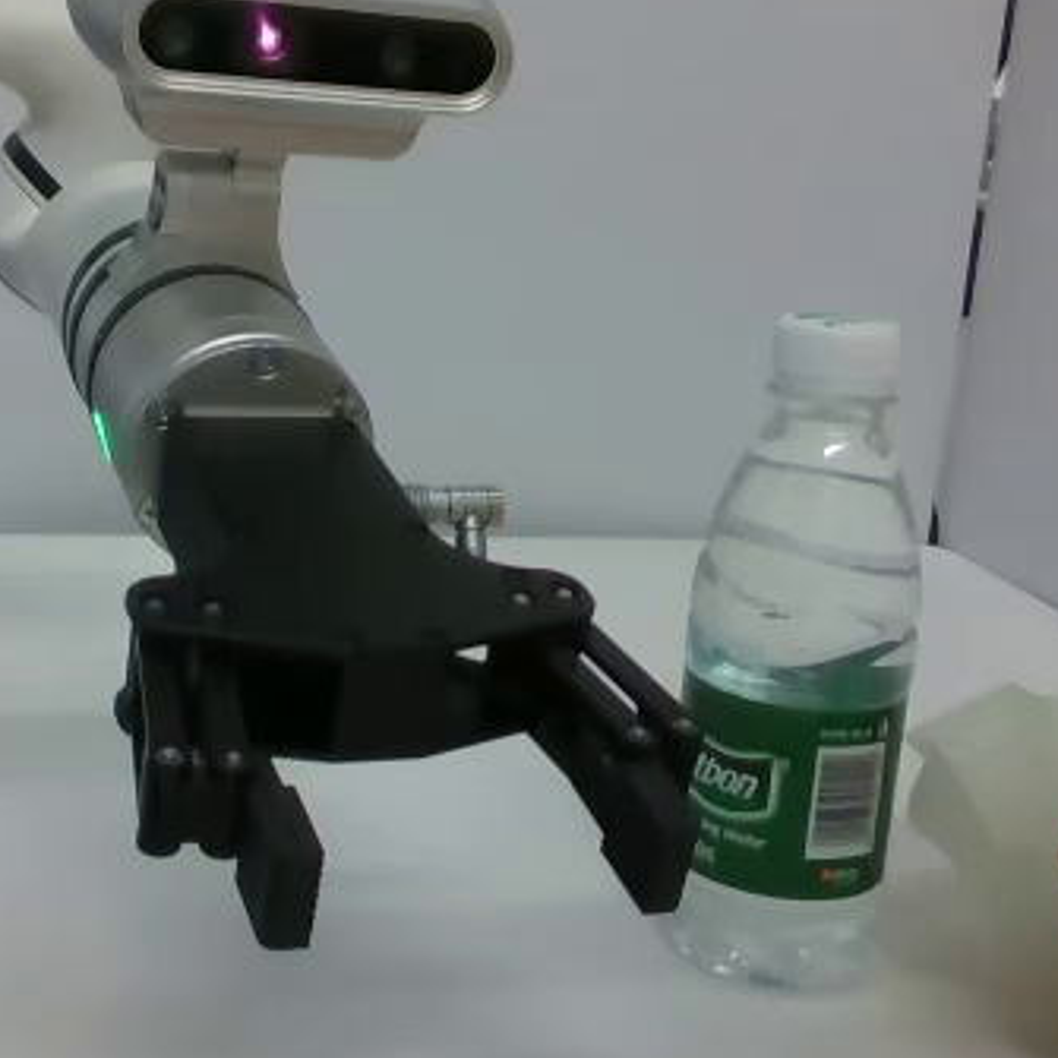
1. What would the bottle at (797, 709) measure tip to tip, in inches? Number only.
7.0
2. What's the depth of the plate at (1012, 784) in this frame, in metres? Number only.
0.572
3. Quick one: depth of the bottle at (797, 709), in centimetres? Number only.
49.4
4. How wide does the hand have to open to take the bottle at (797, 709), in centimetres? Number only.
6.0
